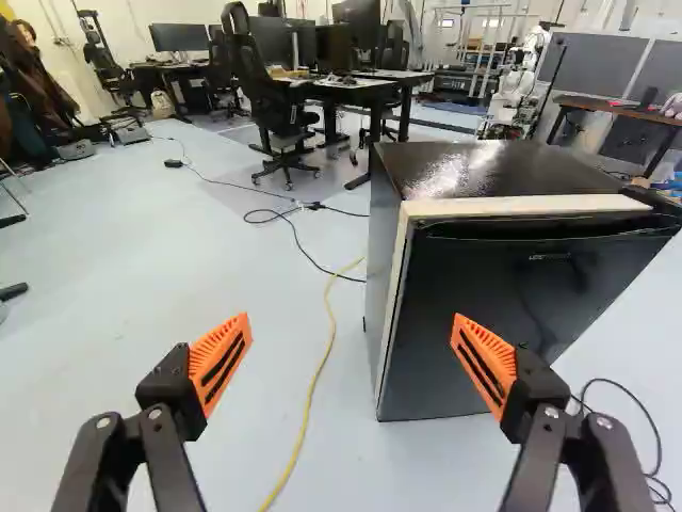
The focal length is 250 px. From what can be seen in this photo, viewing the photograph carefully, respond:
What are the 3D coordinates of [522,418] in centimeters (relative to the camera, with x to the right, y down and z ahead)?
(7.5, 6.6, 10.9)

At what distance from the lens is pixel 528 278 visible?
0.453 meters

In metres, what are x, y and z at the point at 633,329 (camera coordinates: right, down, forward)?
(1.367, 0.302, 1.193)

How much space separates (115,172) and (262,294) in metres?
2.703

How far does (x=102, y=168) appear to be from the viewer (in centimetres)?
277.8

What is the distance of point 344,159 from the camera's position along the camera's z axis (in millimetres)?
2961

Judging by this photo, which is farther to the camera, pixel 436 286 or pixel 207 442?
pixel 207 442

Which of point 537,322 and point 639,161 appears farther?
point 639,161

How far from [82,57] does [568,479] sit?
7.227 m

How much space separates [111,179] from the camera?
250.4 cm

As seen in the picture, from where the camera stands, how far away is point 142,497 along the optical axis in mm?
712

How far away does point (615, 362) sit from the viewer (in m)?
1.066

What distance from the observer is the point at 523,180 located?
49.0 cm

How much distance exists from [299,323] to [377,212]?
2.389 feet

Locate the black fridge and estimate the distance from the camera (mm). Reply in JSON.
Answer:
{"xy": [453, 283], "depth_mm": 449}

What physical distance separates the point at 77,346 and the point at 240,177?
1.896 meters

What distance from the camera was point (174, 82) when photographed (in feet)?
14.296

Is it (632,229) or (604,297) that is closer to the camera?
(632,229)
